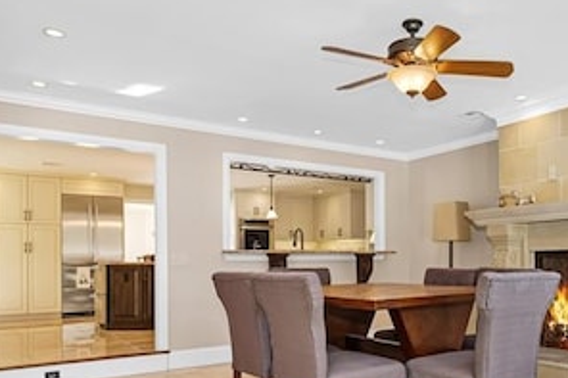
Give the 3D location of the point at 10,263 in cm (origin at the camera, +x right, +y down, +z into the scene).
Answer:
(-404, 121, 949)

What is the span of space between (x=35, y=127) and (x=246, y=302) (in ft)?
11.1

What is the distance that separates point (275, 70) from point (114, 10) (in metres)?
1.21

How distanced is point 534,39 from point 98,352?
509 cm

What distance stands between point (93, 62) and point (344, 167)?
329 centimetres

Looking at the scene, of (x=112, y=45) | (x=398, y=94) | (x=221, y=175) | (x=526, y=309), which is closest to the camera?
(x=526, y=309)

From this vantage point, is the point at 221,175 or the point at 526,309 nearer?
the point at 526,309

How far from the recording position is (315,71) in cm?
439

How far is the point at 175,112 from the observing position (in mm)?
5767

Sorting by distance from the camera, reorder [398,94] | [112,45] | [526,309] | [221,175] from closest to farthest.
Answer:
[526,309]
[112,45]
[398,94]
[221,175]

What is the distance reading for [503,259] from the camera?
4.72 m

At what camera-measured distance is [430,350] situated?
2877mm

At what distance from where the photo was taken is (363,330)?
3.39 m

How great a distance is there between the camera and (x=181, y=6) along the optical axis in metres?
3.48

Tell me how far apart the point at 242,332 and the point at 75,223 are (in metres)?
7.50

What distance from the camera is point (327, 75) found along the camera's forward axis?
14.6 ft

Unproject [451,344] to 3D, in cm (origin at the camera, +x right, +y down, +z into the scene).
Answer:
(94, 87, 297)

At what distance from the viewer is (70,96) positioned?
5.42 metres

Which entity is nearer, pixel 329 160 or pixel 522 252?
pixel 522 252

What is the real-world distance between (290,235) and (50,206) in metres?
3.77

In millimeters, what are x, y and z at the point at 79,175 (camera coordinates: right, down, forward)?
(-3141, -140, 9916)

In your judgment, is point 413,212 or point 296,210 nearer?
point 413,212

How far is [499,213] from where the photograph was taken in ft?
15.3
